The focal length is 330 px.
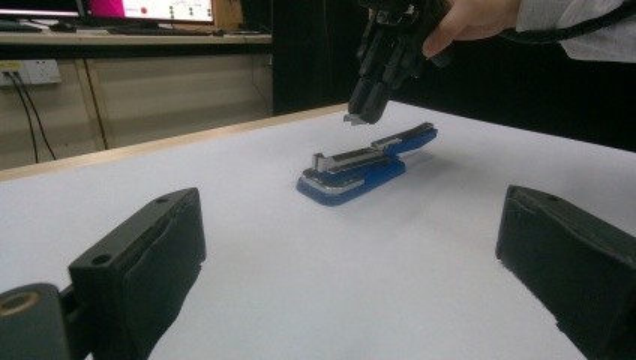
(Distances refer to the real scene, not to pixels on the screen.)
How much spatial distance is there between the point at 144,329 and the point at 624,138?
2.726ft

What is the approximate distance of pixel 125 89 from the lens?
1300 millimetres

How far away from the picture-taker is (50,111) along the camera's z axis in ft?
3.862

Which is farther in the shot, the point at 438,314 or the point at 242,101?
the point at 242,101

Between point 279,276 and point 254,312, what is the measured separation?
1.28 inches

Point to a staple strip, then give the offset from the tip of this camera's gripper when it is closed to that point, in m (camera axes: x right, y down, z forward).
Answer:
(350, 117), offset (0.024, -0.071, 0.225)

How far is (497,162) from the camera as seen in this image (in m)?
0.430

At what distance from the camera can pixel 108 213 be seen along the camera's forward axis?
0.274 m

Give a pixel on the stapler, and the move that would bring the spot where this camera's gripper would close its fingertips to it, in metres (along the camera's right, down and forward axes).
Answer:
(365, 164), offset (0.041, -0.023, 0.235)

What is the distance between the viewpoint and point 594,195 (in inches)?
14.04

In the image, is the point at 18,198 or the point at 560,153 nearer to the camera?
the point at 18,198

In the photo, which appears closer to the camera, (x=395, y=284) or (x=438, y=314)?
(x=438, y=314)

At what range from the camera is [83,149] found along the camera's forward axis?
1.283 meters

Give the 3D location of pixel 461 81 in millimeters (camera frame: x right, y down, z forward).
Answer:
(347, -234, 774)

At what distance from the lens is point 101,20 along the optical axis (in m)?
1.298

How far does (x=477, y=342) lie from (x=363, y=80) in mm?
255

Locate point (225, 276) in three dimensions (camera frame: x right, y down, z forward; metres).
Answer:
(-0.060, 0.064, 0.214)

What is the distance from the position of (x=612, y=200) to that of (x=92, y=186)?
542mm

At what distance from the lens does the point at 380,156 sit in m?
0.364
